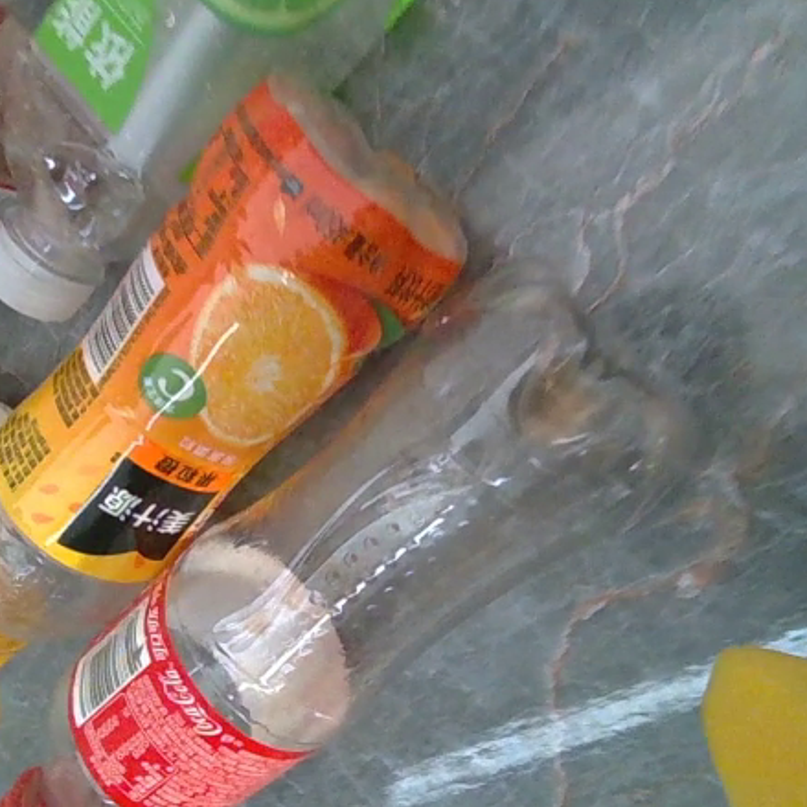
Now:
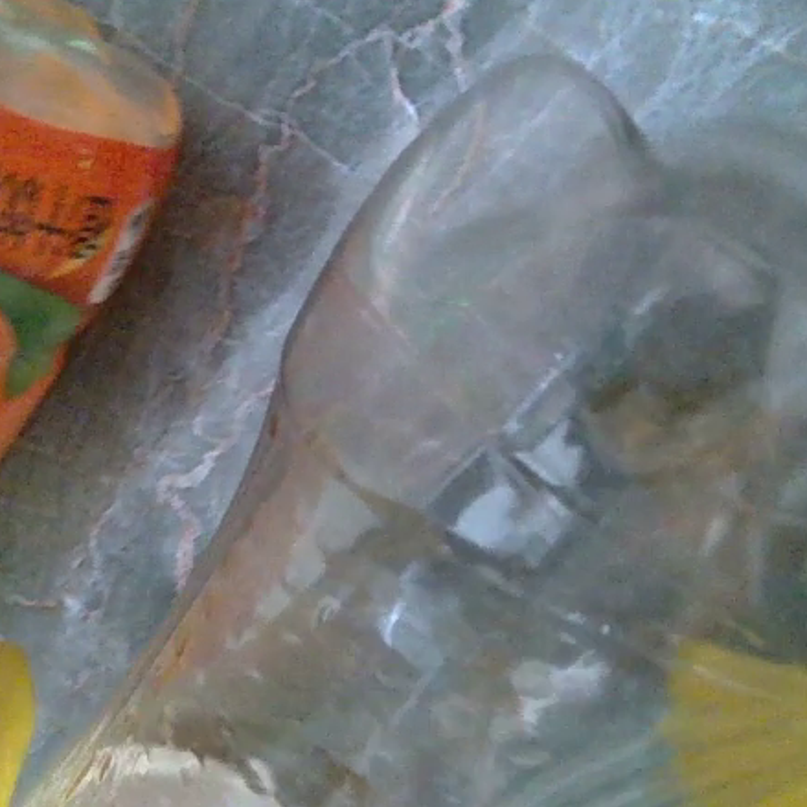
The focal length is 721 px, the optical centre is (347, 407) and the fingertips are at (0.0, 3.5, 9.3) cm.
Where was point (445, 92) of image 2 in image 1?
[608, 249]
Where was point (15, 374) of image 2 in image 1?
[362, 361]
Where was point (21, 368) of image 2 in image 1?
[364, 358]
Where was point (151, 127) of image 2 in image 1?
[460, 251]
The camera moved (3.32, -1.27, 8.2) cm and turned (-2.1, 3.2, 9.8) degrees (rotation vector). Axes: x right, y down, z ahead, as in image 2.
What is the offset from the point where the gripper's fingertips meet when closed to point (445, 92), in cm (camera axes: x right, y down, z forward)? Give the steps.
In image 1: (608, 249)
Lens distortion: small
Without the rotation = (608, 249) rotated by (2.1, -3.2, -9.8) degrees = (533, 186)
Parallax in y = 186 - 92 = 94 px
Pixels from centre = 186 - 407 = -221 px
Depth = (focal length * move down - pixels from centre * move ahead) / parallax = (721 * (-1.27) - (-221) * 8.2) / 94 = (-915.67 - (-1812.2)) / 94 = 896.53 / 94 = 9.5 cm
Right of the camera = (x - centre x) * depth / focal length = (445 - 347) * 9.5 / 721 = 1.3 cm
Down from the camera = (y - centre y) * depth / focal length = (92 - 407) * 9.5 / 721 = -4.2 cm
From the fingertips = (right, down, depth) - fingertips = (1.3, -4.2, 9.5) - (0.0, 3.5, 9.3) = (1.3, -7.7, 0.2) cm
Between the fingers? no
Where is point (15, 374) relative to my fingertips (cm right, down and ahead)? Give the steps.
In image 1: (362, 361)
Lens distortion: small
Without the rotation = (362, 361) rotated by (2.1, -3.2, -9.8) degrees = (312, 336)
Parallax in x = 312 - 15 = 297 px
Pixels from centre = 312 - 347 = -35 px
Depth = (focal length * move right - pixels from centre * move ahead) / parallax = (721 * 3.32 - (-35) * 8.2) / 297 = (2393.72 - (-287)) / 297 = 2680.72 / 297 = 9.0 cm
Right of the camera = (x - centre x) * depth / focal length = (15 - 347) * 9.0 / 721 = -4.1 cm
Down from the camera = (y - centre y) * depth / focal length = (374 - 407) * 9.0 / 721 = -0.4 cm
From the fingertips = (right, down, depth) - fingertips = (-4.1, -0.4, 9.0) - (0.0, 3.5, 9.3) = (-4.1, -3.9, -0.3) cm
Between the fingers? no
